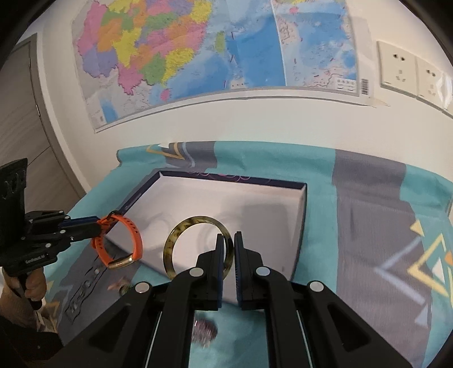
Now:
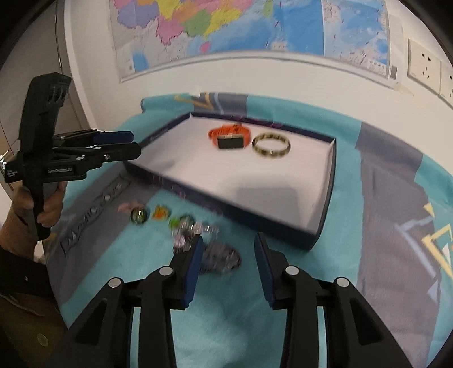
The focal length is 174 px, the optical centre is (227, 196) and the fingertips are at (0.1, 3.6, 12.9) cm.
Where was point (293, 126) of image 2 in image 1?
[261, 177]
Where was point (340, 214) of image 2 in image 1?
[312, 272]
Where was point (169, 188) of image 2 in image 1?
[149, 263]
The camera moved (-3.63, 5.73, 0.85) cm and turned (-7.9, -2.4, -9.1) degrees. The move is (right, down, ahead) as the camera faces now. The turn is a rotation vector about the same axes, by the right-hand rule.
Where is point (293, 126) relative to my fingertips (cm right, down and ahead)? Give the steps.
In image 1: (261, 177)
Lens distortion: too large to triangulate
Estimated depth ≈ 25.2 cm
Right of the camera ≈ 10.7 cm
Down from the camera ≈ -11.3 cm
Offset = (right, down, depth) - fingertips = (10.7, -11.3, 25.2) - (0.1, 3.6, 12.9) = (10.6, -14.9, 12.3) cm
Would the fingertips close on that exact spot? no
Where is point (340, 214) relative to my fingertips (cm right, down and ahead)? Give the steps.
In image 1: (312, 272)
Lens distortion: too large to triangulate
Estimated depth ≈ 16.6 cm
Right of the camera ≈ 12.8 cm
Down from the camera ≈ 2.1 cm
Offset = (right, down, depth) - fingertips = (12.8, 2.1, 16.6) - (0.1, 3.6, 12.9) = (12.7, -1.5, 3.7) cm
Would the fingertips close on that exact spot? no
